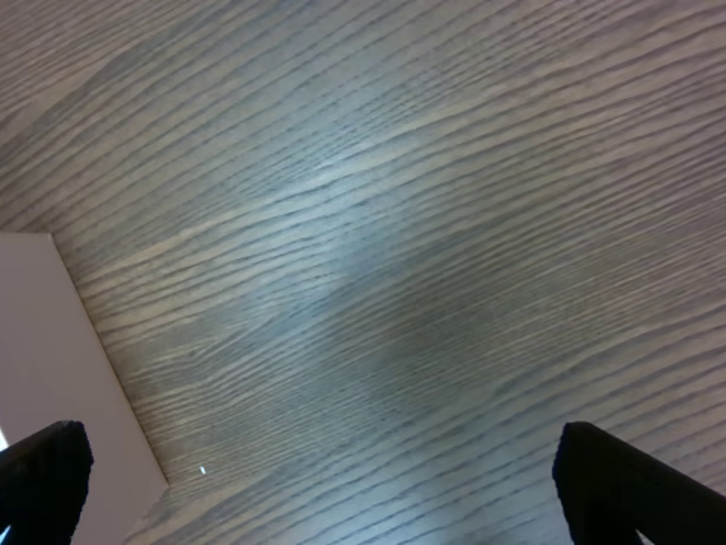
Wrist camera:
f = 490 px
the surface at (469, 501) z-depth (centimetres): 30.9
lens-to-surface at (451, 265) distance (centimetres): 30.0
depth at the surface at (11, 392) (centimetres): 22.2
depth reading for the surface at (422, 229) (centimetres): 29.9
